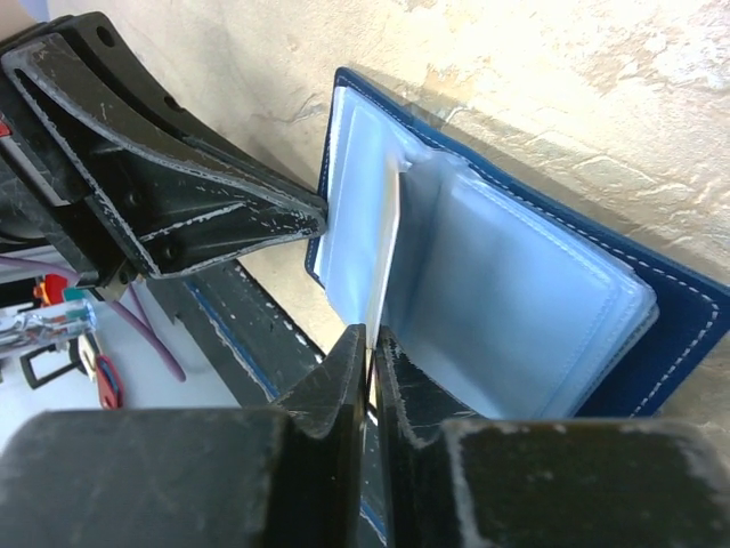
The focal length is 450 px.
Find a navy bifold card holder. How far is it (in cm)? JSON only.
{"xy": [536, 313], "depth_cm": 12.7}
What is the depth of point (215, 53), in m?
0.25
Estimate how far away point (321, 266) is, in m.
0.22
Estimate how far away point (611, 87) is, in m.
0.12
